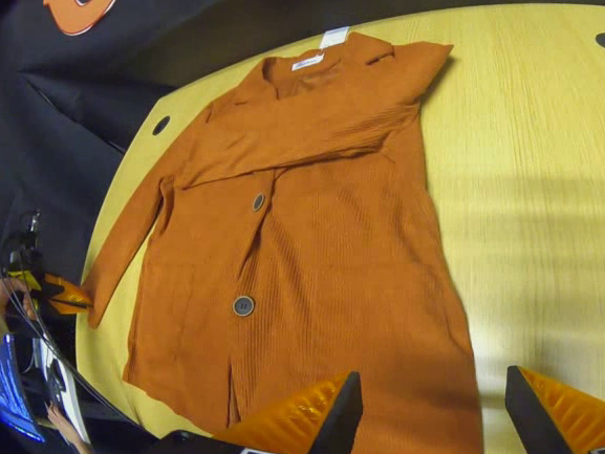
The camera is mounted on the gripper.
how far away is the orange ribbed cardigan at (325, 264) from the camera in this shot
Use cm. 30.8
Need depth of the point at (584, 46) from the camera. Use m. 0.262
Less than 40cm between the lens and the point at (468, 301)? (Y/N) Y.
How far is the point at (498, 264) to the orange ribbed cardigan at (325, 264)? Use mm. 153
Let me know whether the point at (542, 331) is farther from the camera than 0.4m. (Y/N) N.
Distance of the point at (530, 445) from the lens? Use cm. 7.8
